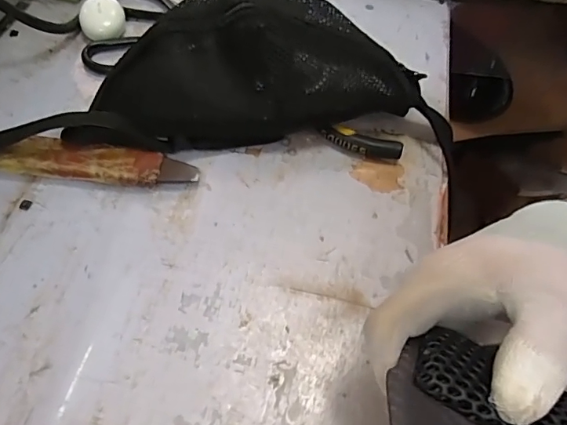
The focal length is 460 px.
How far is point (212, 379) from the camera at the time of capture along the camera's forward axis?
11.72 inches

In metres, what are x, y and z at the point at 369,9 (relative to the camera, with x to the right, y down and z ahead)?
(0.097, -0.234, 0.538)

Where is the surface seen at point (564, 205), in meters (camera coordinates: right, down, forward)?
(0.163, -0.005, 0.292)

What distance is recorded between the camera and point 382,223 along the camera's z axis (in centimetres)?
37.4

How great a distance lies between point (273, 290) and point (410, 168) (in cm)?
16.5

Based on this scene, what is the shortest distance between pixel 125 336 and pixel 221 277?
0.078 metres

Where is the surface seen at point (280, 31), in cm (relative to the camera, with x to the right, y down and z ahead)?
(-0.4, -15.2, 38.3)

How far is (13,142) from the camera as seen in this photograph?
1.182 feet

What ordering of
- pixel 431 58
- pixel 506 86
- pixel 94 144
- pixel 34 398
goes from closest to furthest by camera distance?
pixel 34 398, pixel 94 144, pixel 431 58, pixel 506 86

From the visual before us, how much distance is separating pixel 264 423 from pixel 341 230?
151 mm

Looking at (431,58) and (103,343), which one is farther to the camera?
(431,58)

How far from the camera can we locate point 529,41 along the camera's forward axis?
0.957 m

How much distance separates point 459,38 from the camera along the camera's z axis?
944mm

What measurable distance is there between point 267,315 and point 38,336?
0.156 meters

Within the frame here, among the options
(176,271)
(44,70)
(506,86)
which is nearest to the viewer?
(176,271)

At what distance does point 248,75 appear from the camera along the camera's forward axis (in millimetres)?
392

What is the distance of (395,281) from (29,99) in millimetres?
368

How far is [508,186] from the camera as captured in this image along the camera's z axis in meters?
1.103

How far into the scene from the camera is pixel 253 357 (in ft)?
1.009

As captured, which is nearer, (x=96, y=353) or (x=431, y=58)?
(x=96, y=353)

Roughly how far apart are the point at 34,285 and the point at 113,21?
30.8 centimetres

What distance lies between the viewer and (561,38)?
3.118ft

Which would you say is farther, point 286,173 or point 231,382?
point 286,173
